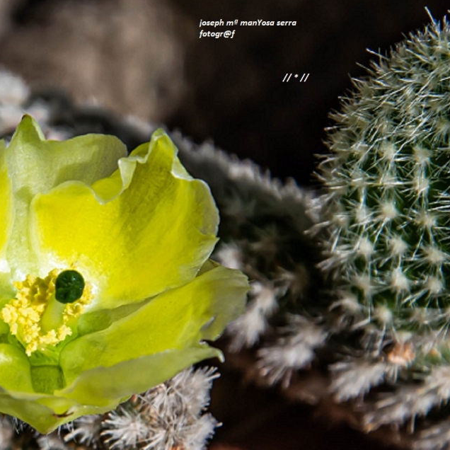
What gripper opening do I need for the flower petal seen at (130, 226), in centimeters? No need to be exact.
2 cm
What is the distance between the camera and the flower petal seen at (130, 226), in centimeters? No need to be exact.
13 cm
